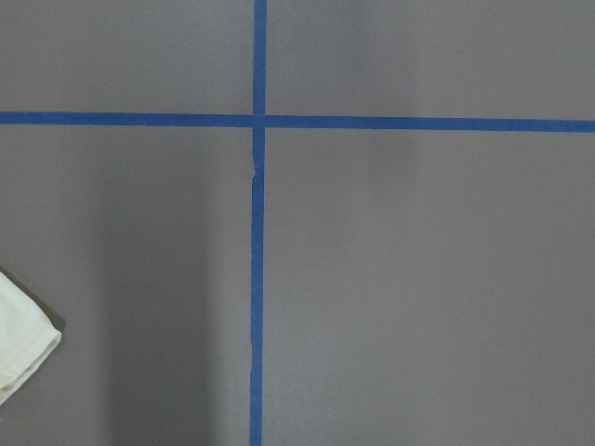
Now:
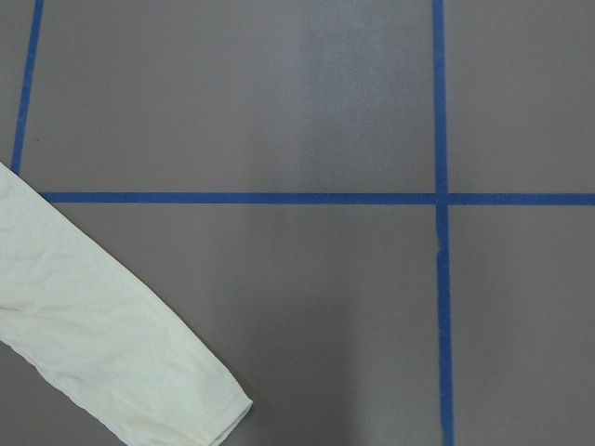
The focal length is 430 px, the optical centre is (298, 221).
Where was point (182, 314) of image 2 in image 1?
out of view
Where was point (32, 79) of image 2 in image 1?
out of view
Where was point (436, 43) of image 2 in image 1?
out of view
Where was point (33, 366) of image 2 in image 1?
out of view
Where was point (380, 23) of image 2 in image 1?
out of view
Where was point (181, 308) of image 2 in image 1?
out of view
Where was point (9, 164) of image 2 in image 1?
out of view
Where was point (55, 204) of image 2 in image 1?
out of view
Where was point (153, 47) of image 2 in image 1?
out of view
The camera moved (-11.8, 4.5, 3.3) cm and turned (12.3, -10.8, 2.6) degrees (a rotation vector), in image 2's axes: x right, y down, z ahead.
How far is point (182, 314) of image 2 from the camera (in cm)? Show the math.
Same point in image 1: out of view, so can't triangulate
Depth ≈ 33.9 cm
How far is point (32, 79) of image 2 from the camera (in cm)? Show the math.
Same point in image 1: out of view, so can't triangulate
Depth ≈ 40.3 cm
